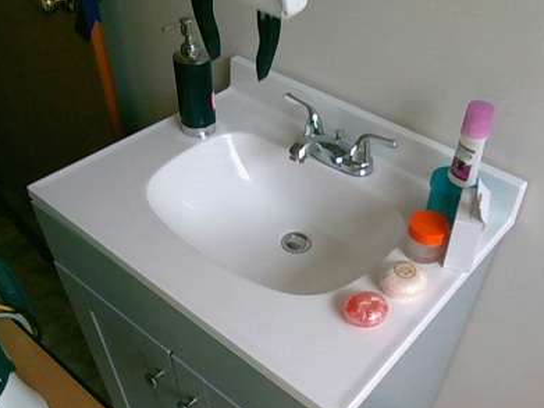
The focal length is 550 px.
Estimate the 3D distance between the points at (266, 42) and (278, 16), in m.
0.051
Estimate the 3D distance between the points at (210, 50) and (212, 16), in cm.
4.9
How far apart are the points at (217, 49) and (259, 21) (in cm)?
11.2
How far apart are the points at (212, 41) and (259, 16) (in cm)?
10.6
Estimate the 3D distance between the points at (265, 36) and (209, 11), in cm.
9.6
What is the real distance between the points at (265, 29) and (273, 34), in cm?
1.7
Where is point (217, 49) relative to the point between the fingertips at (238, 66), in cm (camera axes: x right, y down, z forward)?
-3.1, -2.6, 0.5
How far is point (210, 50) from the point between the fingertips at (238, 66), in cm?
4.6
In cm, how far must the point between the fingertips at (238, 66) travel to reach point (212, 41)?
5.0
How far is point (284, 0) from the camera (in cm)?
66.5
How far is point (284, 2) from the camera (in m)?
0.666
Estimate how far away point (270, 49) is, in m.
0.752
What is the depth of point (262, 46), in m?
0.740
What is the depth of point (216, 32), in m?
0.787
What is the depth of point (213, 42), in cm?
79.1
